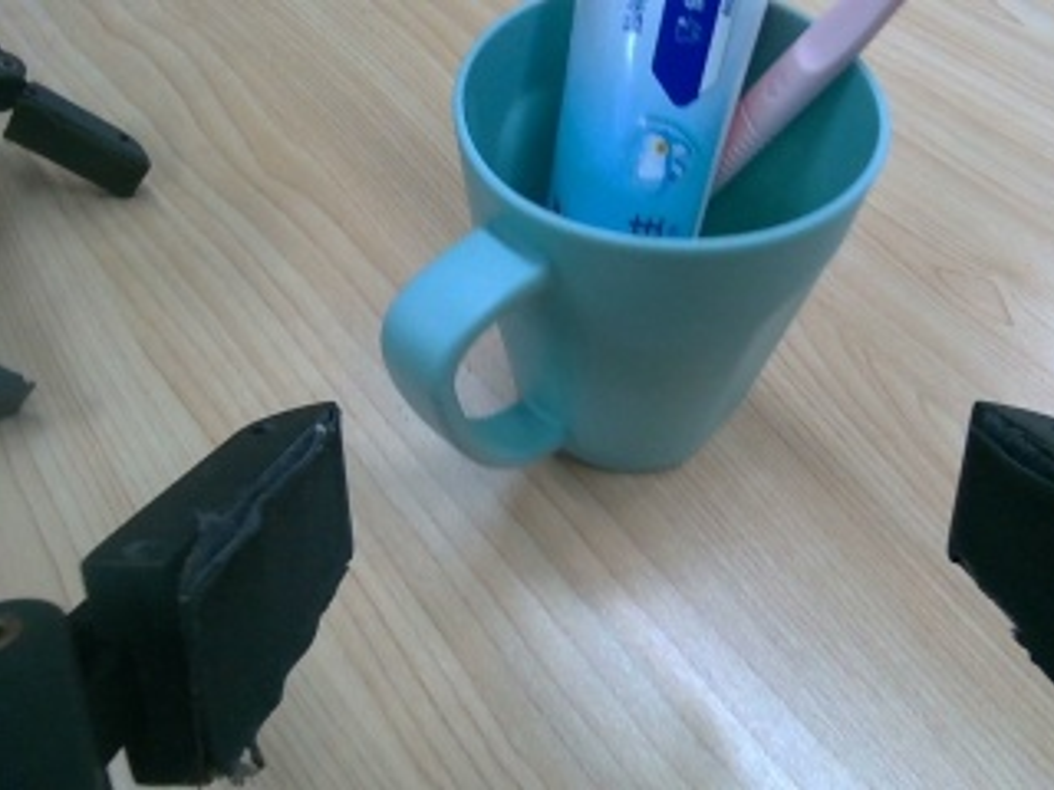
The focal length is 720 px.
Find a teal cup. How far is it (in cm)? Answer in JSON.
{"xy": [640, 320], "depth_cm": 13.7}
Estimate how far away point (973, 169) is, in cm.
28.5
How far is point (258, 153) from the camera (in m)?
0.278
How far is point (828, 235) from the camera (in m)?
0.130
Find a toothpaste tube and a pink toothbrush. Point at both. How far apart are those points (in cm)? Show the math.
Toothpaste tube: pixel (660, 51), depth ≈ 13.8 cm
Pink toothbrush: pixel (834, 41), depth ≈ 14.6 cm
Gap across the image ≈ 3.7 cm
Depth gap = 14.6 − 13.8 = 0.8 cm
Total distance = √(gap across the image² + depth gap²) = √(3.7² + 0.8²) = 3.8 cm
